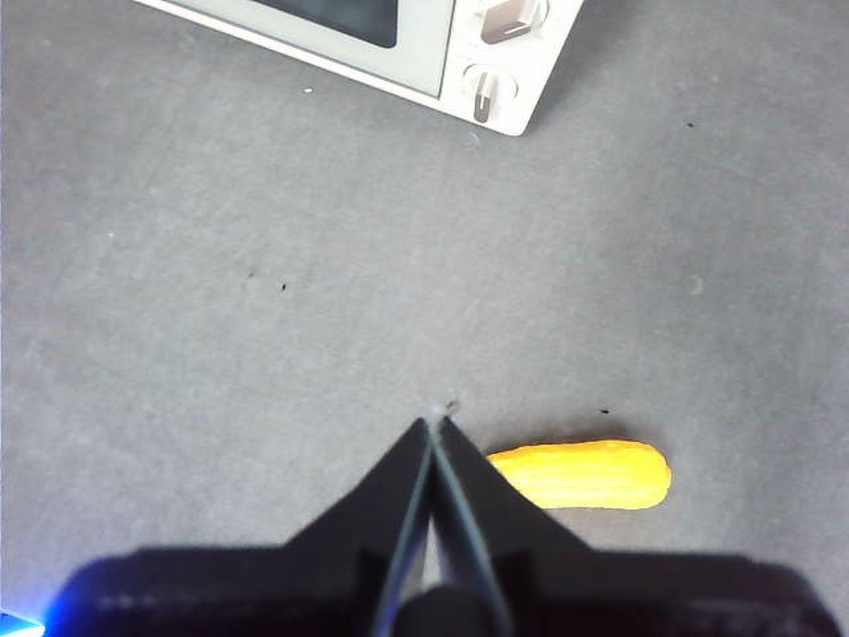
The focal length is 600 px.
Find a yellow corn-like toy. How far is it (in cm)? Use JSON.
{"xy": [602, 474], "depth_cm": 38.6}
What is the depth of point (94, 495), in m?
0.388
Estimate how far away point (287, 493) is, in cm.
40.1
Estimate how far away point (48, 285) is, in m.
0.412
